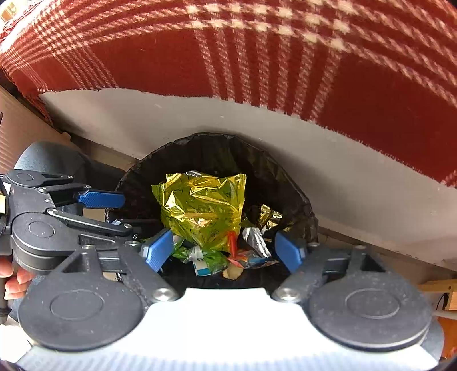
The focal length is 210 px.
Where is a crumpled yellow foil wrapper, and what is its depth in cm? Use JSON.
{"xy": [200, 208], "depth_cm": 33.9}
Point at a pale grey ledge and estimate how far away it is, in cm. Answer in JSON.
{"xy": [357, 171], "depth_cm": 24.3}
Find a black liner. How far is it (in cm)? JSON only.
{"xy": [274, 177], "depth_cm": 29.0}
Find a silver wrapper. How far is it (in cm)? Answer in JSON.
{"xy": [255, 239], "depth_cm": 34.8}
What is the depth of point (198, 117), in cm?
30.2
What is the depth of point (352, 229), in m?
0.466
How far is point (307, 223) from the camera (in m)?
0.245
